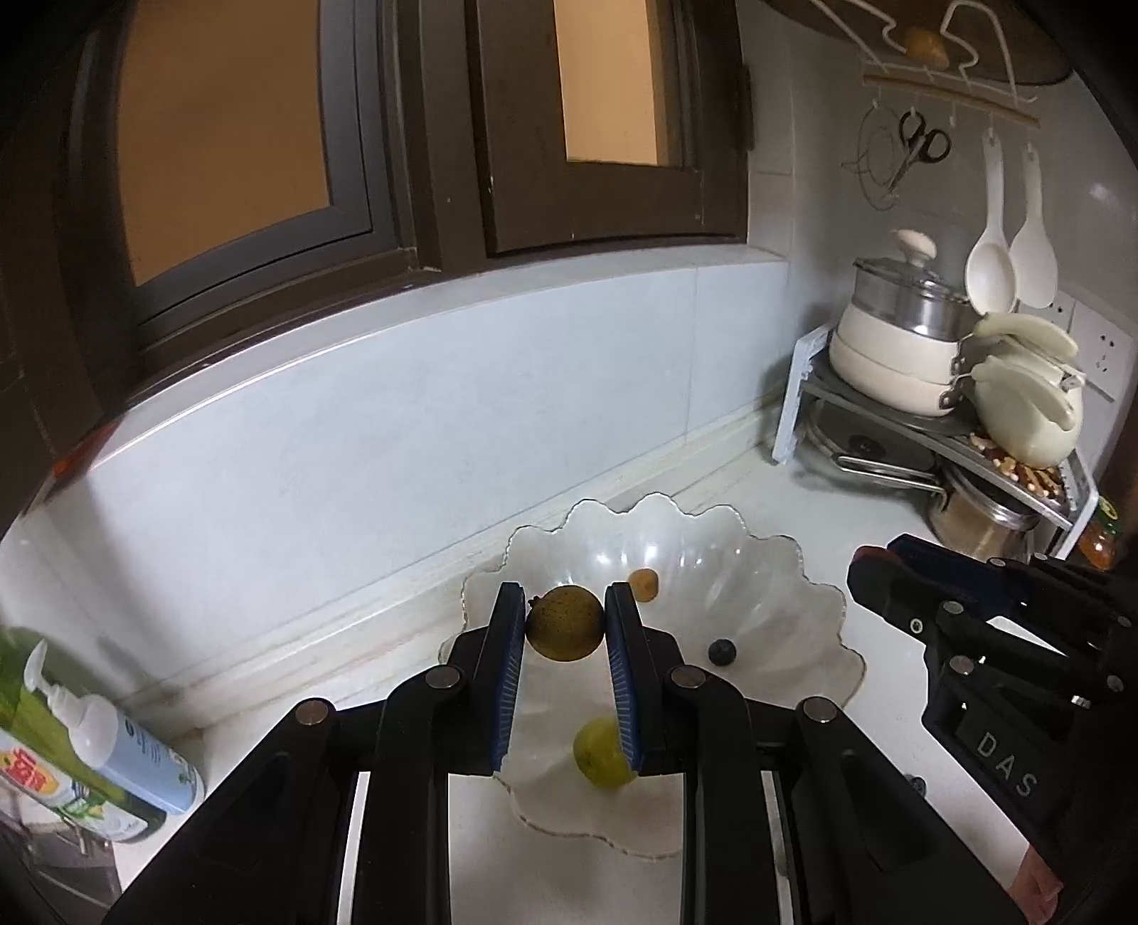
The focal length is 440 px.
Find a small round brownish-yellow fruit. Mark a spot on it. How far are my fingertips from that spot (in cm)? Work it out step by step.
Where the fingertips would meet: at (563, 597), depth ~ 13.1 cm
Small round brownish-yellow fruit: at (567, 617), depth ~ 11.6 cm
Ahead = object depth - fingertip depth = 11.6 - 13.1 = -1.5 cm
Right of the fingertips ~ 0.1 cm
Down from the fingertips ~ 0.2 cm
Distance = sqrt(ahead**2 + right**2 + down**2) = sqrt((-1.5)**2 + 0.1**2 + 0.2**2) = 1.5 cm
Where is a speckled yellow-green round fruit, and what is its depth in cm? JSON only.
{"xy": [598, 756], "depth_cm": 22.0}
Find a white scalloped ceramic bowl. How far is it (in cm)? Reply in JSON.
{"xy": [732, 585], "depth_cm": 33.8}
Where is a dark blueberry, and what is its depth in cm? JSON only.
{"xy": [720, 653], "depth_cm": 29.9}
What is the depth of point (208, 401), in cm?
18.8
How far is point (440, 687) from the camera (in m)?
0.075
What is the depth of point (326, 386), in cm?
23.3
